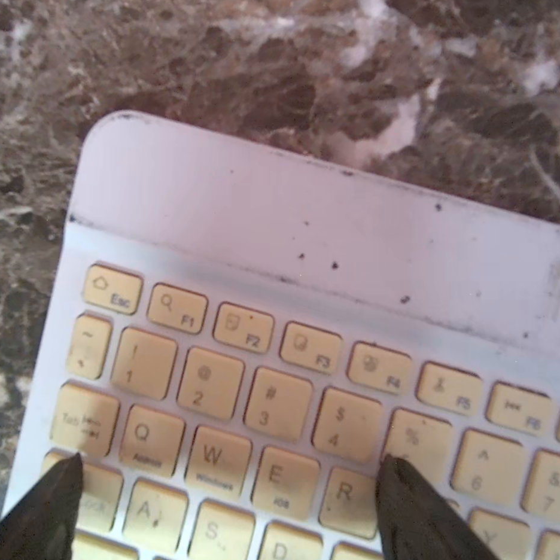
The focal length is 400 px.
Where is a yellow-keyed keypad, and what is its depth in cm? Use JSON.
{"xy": [349, 426], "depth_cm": 9.9}
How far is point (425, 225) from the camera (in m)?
0.10
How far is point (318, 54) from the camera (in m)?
0.10
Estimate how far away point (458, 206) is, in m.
0.10
